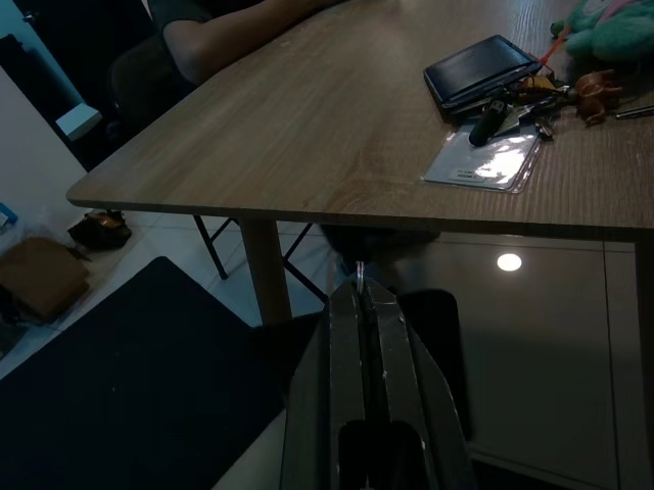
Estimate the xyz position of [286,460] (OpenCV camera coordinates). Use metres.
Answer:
(-0.007, 0.033, 0.066)

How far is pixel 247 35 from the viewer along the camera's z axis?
0.63 m

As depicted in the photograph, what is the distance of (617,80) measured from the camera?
10.47 inches

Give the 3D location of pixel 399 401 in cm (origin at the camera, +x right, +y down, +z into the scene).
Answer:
(1.1, 2.5, 7.0)

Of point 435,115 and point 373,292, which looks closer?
point 373,292

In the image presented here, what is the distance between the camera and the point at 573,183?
22.0cm

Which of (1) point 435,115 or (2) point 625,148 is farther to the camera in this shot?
(1) point 435,115

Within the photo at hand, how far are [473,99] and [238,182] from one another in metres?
0.18

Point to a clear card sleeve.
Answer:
(480, 164)

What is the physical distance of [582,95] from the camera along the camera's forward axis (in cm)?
26.2

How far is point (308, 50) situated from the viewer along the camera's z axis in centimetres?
55.3

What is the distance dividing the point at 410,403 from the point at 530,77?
283 millimetres

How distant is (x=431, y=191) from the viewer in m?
0.25

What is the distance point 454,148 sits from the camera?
27.2 cm

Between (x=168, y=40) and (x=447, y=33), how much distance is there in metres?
0.42

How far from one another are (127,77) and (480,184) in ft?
3.36

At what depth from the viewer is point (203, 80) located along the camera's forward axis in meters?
0.61

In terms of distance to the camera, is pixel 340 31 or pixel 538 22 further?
pixel 340 31
